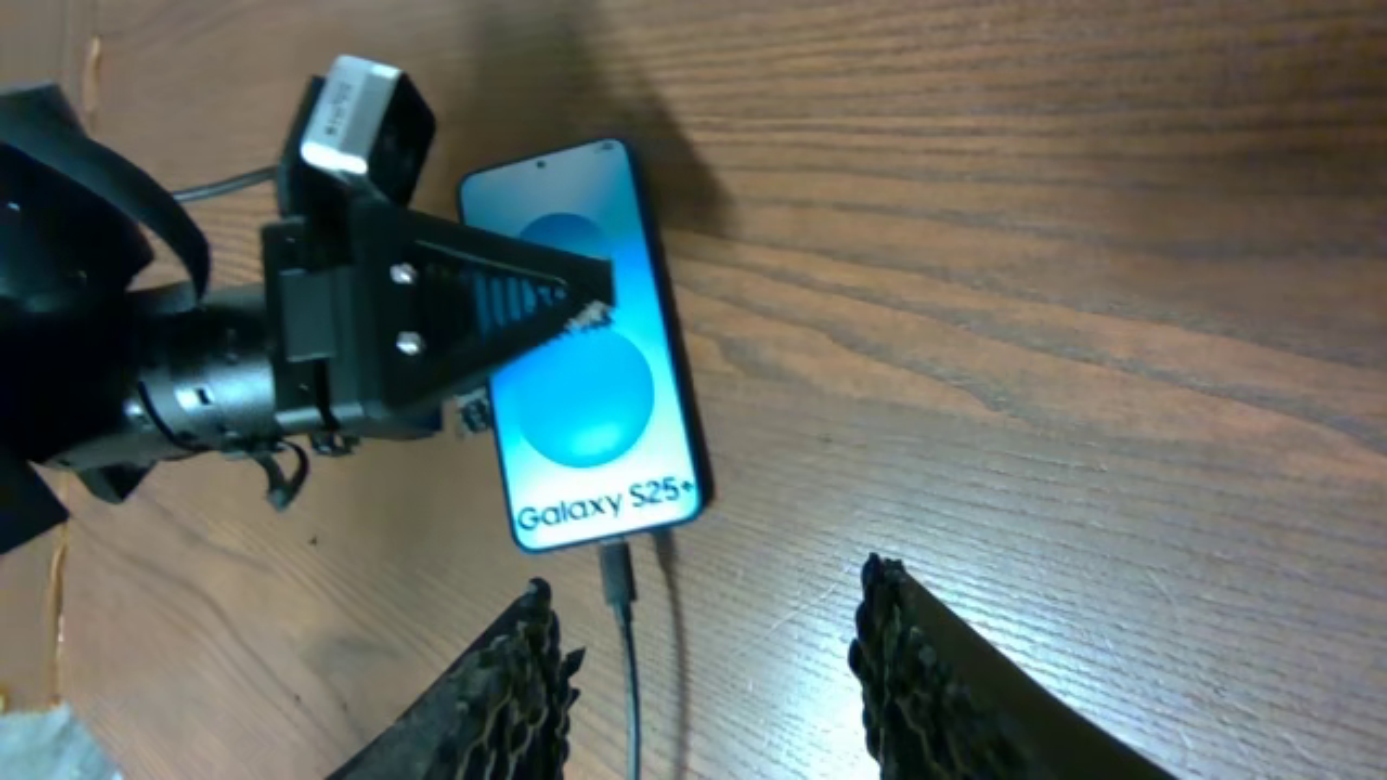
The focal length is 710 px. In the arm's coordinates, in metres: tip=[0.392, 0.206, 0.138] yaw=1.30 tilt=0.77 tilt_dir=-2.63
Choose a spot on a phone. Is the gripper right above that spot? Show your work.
Phone: pixel (599, 434)
Spot straight below the gripper: (958, 537)
Gap right in the picture ≈ -0.123 m
Gap up in the picture ≈ 0.032 m
Picture right, in the arm's axes = (cos(yaw), sin(yaw)) = (cos(1.30), sin(1.30)) = (0.267, 0.964)
Picture up, in the arm's axes = (-sin(yaw), cos(yaw)) = (-0.964, 0.267)
Move = gap right × picture right + gap up × picture up = -0.123 × (0.267, 0.964) + 0.032 × (-0.964, 0.267) = (-0.064, -0.110) m
New position = tip + move = (0.392, 0.206) + (-0.064, -0.110) = (0.328, 0.096) m
Distance to move = √((-0.064)² + (-0.110)²) = 0.127 m
Lined up (within 0.02 m)? 0.127 ≥ 0.02, so no
